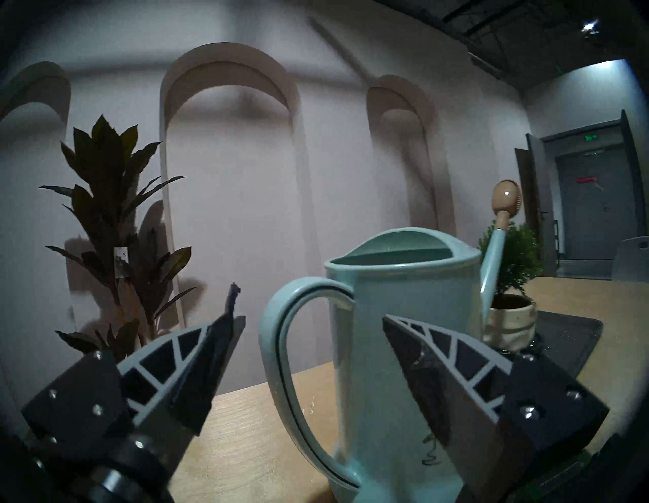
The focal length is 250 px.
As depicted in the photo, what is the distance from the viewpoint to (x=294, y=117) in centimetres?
156.9

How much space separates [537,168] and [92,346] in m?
4.82

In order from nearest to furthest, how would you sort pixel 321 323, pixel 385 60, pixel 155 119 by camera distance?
pixel 155 119, pixel 321 323, pixel 385 60

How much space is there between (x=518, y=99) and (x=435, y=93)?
2.90m

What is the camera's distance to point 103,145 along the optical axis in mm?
759

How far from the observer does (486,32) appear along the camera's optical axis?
2.95m

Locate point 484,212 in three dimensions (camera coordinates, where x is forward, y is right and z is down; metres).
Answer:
(2.240, 1.582, -0.361)

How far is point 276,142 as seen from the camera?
159.6 centimetres

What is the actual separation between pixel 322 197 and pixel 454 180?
1309mm

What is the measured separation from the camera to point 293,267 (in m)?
1.62

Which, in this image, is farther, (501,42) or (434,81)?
(501,42)

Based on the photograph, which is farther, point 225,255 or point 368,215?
point 368,215

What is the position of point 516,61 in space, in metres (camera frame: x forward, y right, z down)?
(3.123, 3.228, -3.101)

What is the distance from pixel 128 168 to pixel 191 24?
41.83 inches

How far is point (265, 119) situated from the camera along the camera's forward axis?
5.152ft

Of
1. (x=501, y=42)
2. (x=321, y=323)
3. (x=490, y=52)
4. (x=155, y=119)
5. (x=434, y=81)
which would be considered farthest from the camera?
(x=501, y=42)

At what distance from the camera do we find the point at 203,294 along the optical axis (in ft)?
4.54

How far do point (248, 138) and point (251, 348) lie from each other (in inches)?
52.11

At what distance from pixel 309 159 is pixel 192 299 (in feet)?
3.53

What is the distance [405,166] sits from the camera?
6.839 feet

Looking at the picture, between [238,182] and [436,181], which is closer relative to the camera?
[238,182]

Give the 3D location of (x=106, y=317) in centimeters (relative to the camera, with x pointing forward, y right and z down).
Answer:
(101.6, -101.3, 31.9)

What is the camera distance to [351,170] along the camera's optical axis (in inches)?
63.15
